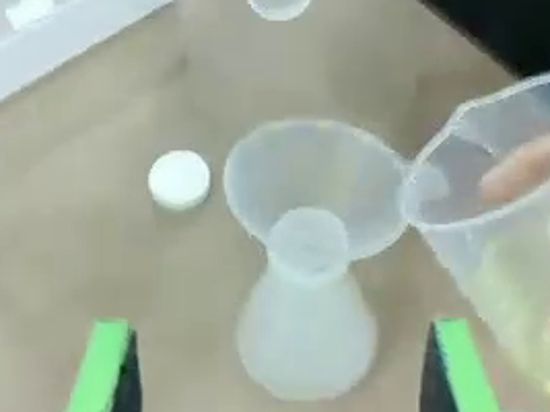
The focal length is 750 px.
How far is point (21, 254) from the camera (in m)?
0.611
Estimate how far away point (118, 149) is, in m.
0.665
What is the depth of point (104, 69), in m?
0.719
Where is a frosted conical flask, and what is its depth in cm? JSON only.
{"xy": [301, 324], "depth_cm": 47.7}
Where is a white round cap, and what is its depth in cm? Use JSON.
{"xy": [178, 178], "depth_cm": 63.1}
